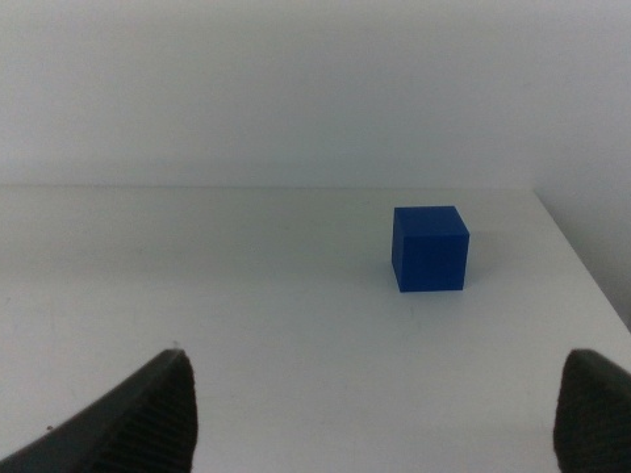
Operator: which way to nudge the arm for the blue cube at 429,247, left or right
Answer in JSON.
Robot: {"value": "right"}
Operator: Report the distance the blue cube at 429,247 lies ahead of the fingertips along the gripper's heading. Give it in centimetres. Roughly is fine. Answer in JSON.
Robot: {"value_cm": 32}
